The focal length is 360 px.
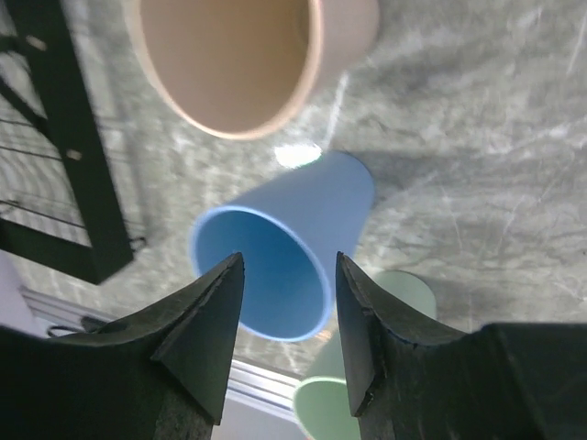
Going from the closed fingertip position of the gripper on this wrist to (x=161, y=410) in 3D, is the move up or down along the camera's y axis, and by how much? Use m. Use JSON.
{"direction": "down", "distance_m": 0.018}

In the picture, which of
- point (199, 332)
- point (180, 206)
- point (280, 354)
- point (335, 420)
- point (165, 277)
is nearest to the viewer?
point (199, 332)

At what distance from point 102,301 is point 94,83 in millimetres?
370

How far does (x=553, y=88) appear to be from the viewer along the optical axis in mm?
202

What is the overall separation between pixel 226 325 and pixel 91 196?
309 millimetres

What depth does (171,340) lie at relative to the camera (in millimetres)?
71

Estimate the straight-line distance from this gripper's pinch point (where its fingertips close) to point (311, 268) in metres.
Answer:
0.11

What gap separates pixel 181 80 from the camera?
0.538 feet

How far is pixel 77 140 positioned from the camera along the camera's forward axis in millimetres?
332

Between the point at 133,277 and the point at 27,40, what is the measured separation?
31.4 centimetres

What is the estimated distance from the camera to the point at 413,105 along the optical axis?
23.9 centimetres

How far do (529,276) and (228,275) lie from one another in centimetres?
23.4

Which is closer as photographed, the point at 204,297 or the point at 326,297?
the point at 204,297

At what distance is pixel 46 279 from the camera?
0.64 metres

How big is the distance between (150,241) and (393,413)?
43.0cm

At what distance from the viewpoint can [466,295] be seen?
0.941ft

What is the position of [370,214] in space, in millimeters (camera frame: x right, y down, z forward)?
(56, -3, 291)

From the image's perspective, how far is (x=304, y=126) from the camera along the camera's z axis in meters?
0.28

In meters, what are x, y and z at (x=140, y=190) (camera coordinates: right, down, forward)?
(-0.180, -0.032, 0.405)

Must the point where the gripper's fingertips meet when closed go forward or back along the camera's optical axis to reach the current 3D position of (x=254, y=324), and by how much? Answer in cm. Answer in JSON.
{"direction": "forward", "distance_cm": 6.8}

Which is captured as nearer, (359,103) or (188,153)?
(359,103)

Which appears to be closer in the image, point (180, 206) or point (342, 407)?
point (342, 407)

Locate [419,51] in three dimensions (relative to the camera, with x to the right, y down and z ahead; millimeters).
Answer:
(74, -104, 223)

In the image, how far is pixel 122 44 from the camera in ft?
1.05

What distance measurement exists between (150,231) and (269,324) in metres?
0.28

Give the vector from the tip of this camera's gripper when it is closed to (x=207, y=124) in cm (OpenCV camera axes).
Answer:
(-3.6, -6.0, 1.1)

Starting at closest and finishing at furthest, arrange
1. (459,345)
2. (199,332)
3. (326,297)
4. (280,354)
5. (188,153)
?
(459,345) < (199,332) < (326,297) < (188,153) < (280,354)
